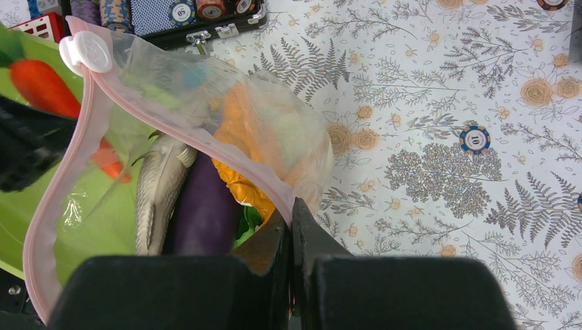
1. From the camera's viewpoint, is pixel (441, 200) closer in than pixel (57, 123)?
[a] No
[b] Yes
[a]
2. What's the distance to pixel (508, 148) from the camera position?
[a] 400 millimeters
[b] 152 millimeters
[c] 94 millimeters
[d] 246 millimeters
[a]
3. Depth-wise, pixel (12, 108) or pixel (554, 40): which comes first?
[a] pixel (554, 40)
[b] pixel (12, 108)
[b]
4. the depth at pixel (482, 170)?
[a] 210 millimeters
[b] 401 millimeters
[b]
5. Estimate the distance from the camera to pixel (567, 53).
[a] 404 millimeters
[b] 1178 millimeters
[c] 824 millimeters
[d] 577 millimeters
[a]
